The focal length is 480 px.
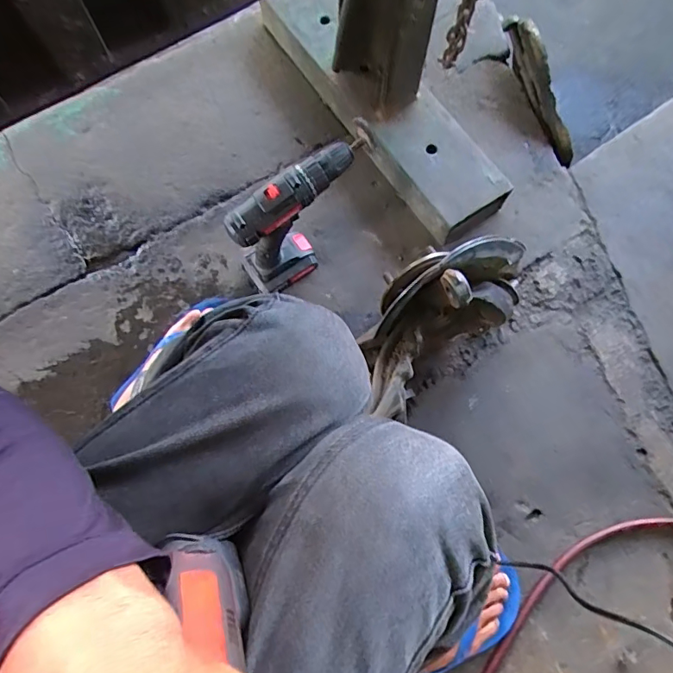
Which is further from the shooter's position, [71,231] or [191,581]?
[71,231]

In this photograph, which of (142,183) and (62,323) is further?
(142,183)

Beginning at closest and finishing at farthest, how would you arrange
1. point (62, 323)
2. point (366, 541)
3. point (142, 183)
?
point (366, 541)
point (62, 323)
point (142, 183)

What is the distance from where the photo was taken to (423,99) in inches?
31.35

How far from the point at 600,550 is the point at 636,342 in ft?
1.046

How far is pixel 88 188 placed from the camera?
839 mm

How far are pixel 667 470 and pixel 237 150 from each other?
87.0 cm

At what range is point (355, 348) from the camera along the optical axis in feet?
1.084

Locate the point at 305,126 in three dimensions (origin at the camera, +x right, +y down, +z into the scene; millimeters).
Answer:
(-57, -378, 868)

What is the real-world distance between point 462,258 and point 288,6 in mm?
624

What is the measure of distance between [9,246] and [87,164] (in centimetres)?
20.0

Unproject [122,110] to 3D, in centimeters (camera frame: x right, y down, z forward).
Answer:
(-40.4, -42.7, 91.4)

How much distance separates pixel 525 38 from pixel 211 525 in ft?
3.176

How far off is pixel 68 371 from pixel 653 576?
89.8 cm

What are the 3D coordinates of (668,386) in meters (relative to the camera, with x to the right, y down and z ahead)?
(0.508, 0.077, 0.740)

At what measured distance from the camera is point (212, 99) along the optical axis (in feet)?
2.961

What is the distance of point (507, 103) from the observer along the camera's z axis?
0.886m

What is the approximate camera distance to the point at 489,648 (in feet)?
2.000

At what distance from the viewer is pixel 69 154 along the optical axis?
86.6 cm

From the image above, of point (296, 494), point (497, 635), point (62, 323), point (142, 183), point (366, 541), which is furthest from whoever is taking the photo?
point (142, 183)

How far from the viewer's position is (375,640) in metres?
0.236

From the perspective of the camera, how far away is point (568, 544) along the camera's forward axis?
0.670 metres

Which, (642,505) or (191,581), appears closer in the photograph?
(191,581)
